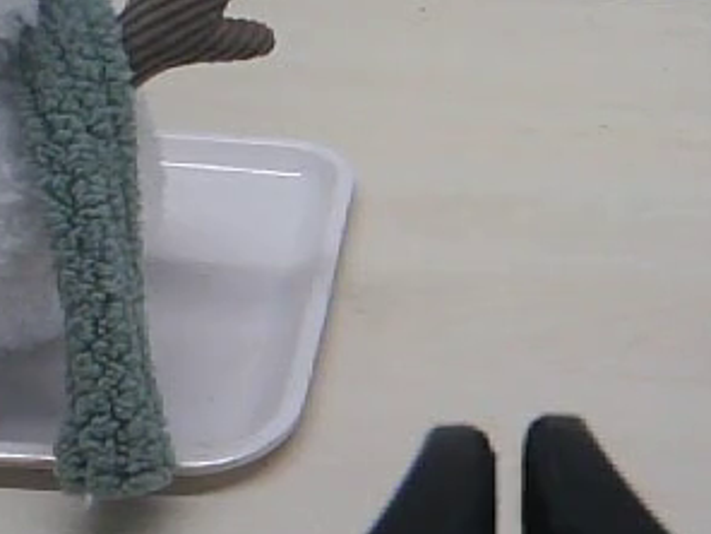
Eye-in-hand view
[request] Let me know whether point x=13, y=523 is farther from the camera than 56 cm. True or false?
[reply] false
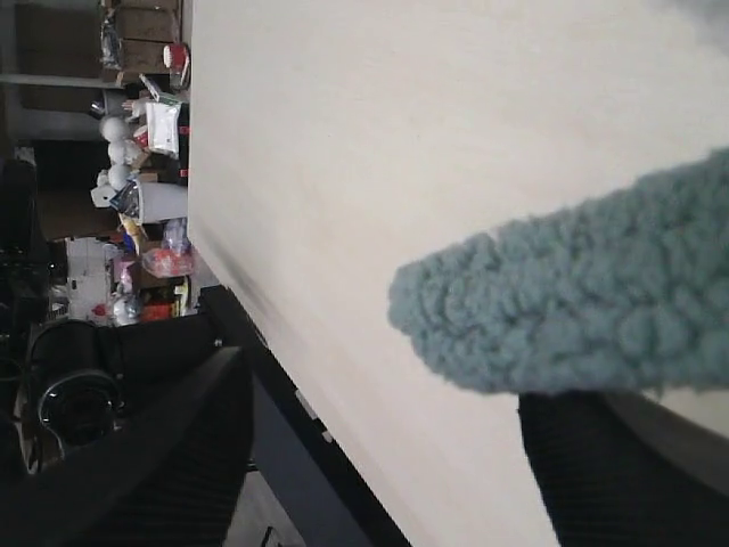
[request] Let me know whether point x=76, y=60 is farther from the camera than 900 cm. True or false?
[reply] false
